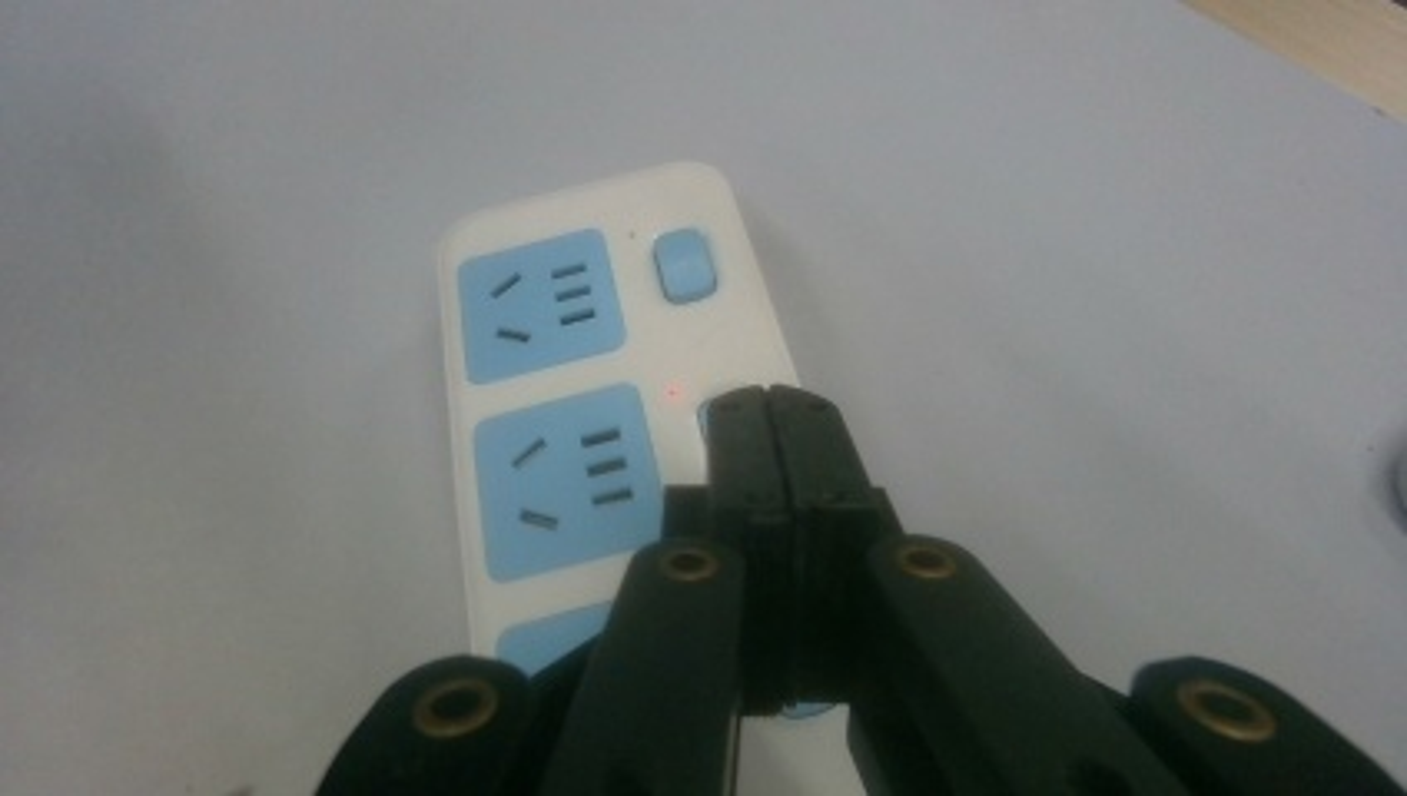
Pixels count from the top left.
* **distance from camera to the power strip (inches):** 6.2
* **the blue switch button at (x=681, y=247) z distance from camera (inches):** 6.3
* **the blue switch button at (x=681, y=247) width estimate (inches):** 0.5
